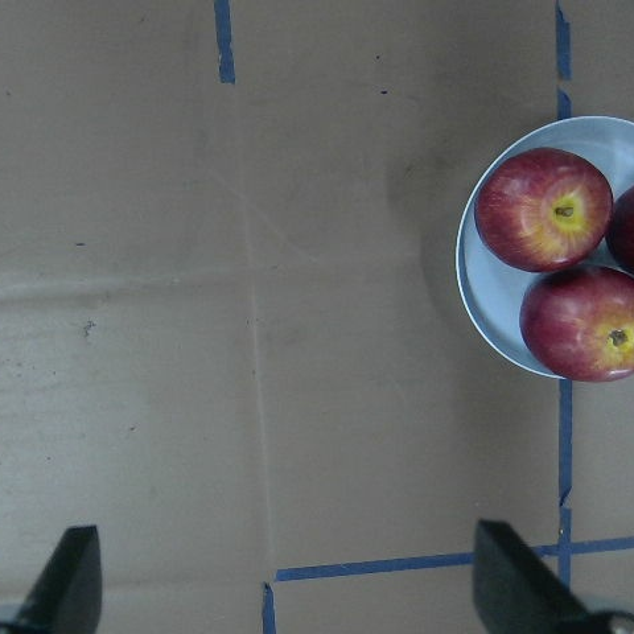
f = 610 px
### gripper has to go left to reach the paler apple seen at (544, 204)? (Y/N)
N.

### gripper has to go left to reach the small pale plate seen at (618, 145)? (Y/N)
N.

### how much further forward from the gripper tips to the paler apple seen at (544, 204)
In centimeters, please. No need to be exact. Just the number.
22

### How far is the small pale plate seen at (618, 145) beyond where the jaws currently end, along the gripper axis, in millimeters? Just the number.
284

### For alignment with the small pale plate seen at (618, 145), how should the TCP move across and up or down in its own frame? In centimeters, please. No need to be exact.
right: 25, up: 15

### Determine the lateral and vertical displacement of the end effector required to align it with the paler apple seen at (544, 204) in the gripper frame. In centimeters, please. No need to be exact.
right: 17, up: 10

